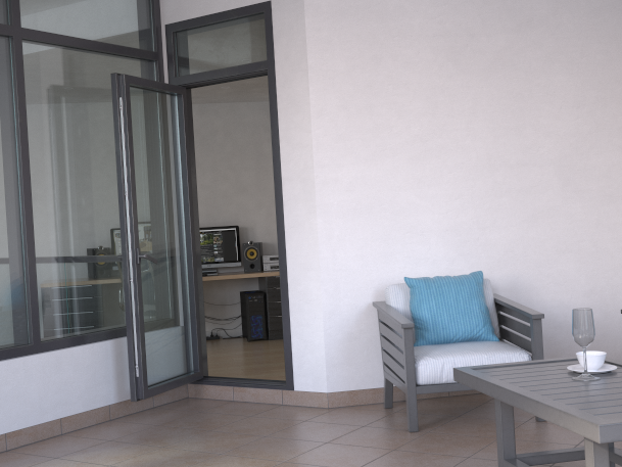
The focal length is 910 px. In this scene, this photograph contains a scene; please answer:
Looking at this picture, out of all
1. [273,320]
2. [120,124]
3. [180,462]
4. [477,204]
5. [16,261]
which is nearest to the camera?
[180,462]

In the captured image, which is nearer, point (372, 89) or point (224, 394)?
point (372, 89)

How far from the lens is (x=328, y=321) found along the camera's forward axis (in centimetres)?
568

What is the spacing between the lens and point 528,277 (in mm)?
5960

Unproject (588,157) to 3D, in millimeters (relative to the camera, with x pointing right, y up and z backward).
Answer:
(1837, 500, -6051)

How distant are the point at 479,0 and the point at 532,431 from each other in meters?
2.77

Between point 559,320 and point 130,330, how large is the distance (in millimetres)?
2782

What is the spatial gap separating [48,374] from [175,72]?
7.40 feet

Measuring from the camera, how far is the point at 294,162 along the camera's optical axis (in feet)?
18.8

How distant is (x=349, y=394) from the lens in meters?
5.71

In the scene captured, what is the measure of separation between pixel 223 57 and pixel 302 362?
6.83 feet

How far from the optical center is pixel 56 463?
4.67 m

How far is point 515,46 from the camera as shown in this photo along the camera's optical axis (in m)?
5.94

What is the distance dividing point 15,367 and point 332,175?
2.21m

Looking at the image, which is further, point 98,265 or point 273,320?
point 273,320

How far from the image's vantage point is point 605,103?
608cm

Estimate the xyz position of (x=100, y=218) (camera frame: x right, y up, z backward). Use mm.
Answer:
(-1347, 98, -5758)

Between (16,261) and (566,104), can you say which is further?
(566,104)

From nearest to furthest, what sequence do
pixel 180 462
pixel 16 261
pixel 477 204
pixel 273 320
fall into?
pixel 180 462, pixel 16 261, pixel 477 204, pixel 273 320

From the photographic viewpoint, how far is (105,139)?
5.83 meters

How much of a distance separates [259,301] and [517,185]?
4525 millimetres

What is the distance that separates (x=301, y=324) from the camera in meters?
5.76

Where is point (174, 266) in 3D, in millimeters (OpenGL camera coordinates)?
(-915, -218, -6025)
